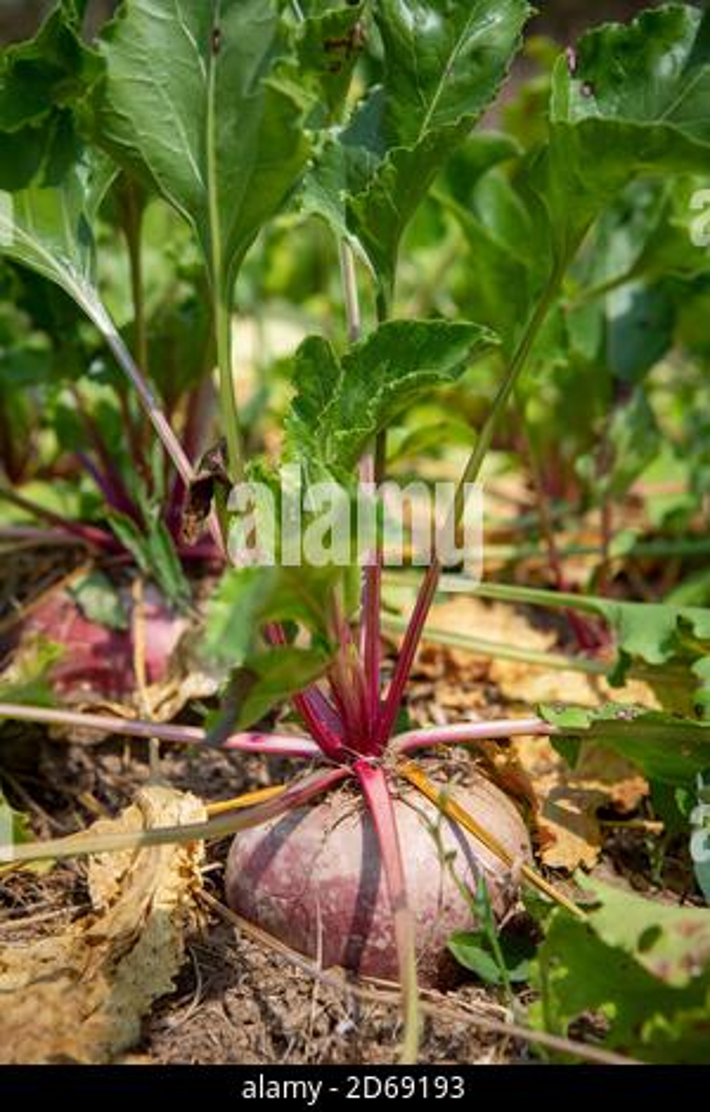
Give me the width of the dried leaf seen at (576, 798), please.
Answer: That'd be about 5.0 cm.
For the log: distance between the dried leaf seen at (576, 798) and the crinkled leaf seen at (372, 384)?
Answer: Looks like 19.3 cm.
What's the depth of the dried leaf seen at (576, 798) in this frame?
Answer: Its depth is about 77.1 cm.
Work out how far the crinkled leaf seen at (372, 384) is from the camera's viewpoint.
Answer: That's 67.1 cm.
